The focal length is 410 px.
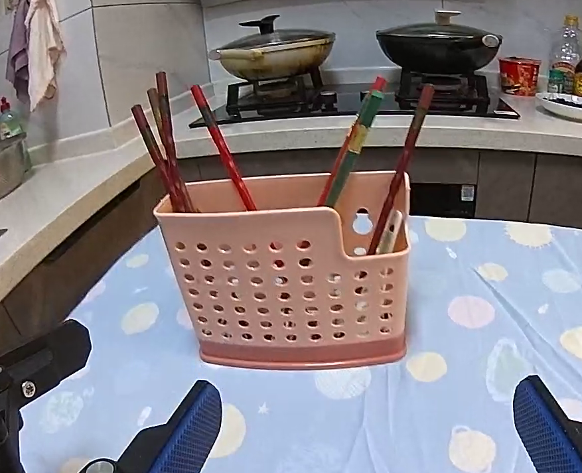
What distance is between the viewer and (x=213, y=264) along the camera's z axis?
0.30 meters

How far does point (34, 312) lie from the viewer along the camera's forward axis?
548mm

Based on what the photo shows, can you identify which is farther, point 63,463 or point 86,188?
point 86,188

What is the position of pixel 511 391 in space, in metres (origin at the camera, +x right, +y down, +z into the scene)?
(0.169, 0.120, 0.271)

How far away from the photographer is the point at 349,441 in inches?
10.35

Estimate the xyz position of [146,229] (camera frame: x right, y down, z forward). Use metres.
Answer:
(-0.317, -0.021, 0.861)

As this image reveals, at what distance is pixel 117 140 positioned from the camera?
92.1 centimetres

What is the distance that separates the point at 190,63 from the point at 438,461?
1308 millimetres

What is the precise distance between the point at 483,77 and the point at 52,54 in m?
1.04

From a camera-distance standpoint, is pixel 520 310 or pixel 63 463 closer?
pixel 63 463

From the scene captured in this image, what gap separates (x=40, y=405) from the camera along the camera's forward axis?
1.056ft

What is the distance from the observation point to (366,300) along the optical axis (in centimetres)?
29.9

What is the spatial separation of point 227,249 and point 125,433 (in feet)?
0.57

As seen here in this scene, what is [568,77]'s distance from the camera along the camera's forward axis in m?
0.94

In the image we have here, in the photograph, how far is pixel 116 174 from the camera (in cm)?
73.5

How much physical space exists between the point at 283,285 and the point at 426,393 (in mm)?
138

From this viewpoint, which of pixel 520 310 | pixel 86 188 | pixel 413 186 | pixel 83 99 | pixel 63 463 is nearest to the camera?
pixel 63 463

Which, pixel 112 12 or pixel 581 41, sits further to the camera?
pixel 581 41

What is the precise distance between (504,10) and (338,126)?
0.78m

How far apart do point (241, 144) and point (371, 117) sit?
2.145ft

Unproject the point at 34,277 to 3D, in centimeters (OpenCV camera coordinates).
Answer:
(-40.4, 5.1, 54.8)

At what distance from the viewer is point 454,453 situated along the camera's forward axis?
0.777 feet

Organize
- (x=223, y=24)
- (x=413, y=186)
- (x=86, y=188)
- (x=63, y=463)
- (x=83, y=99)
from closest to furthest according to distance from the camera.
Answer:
(x=63, y=463), (x=86, y=188), (x=413, y=186), (x=83, y=99), (x=223, y=24)
